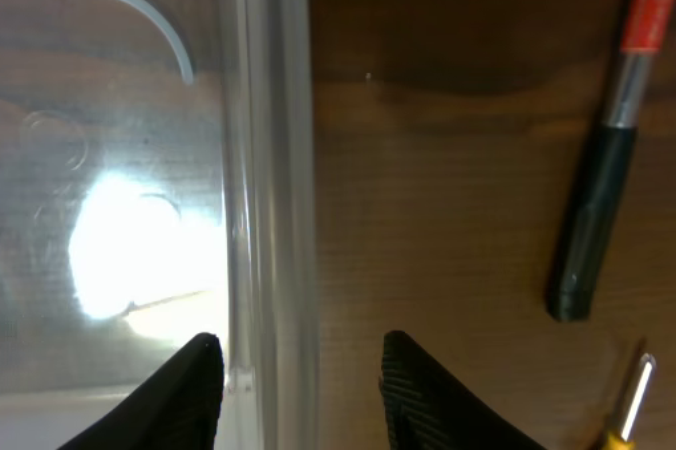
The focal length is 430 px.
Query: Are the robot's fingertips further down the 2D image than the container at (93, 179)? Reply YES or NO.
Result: YES.
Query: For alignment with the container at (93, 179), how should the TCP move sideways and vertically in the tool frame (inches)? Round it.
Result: left 3, then up 1
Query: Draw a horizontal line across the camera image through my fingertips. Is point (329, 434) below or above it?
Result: Below.
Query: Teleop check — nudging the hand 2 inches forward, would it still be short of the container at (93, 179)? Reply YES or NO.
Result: YES.
